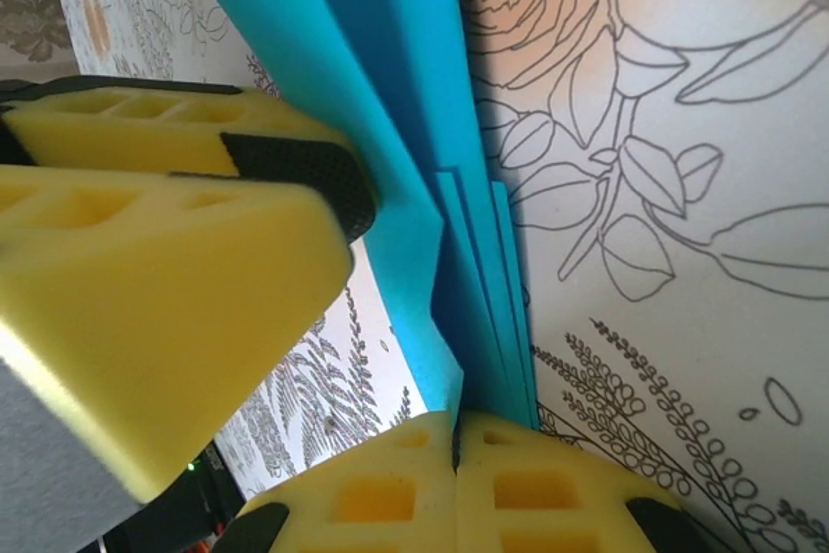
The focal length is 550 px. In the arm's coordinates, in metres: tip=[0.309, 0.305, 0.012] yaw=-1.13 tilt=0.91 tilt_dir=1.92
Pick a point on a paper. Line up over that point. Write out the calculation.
Paper: pixel (376, 63)
Going straight down, the gripper lands at: (474, 426)
Gap right in the image ≈ -0.010 m
Gap up in the image ≈ 0.061 m
Image right, in the arm's axes = (cos(yaw), sin(yaw)) = (cos(-1.13), sin(-1.13)) = (0.427, -0.904)
Image up, in the arm's axes = (-sin(yaw), cos(yaw)) = (0.904, 0.427)
Move = gap right · image right + gap up · image up = -0.010 · (0.427, -0.904) + 0.061 · (0.904, 0.427) = (0.051, 0.035) m
New position = tip + move = (0.309, 0.305) + (0.051, 0.035) = (0.360, 0.340) m
Distance to move = √(0.051² + 0.035²) = 0.062 m
Lined up before moving (within 0.02 m)? 0.062 ≥ 0.02, so no
